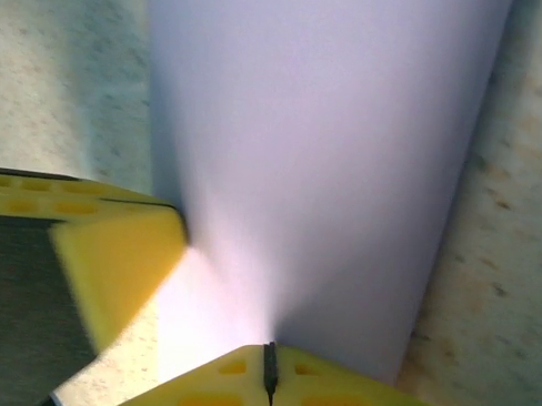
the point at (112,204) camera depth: 4.6 in
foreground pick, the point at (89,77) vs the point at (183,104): The point at (183,104)
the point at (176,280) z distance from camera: 5.6 in
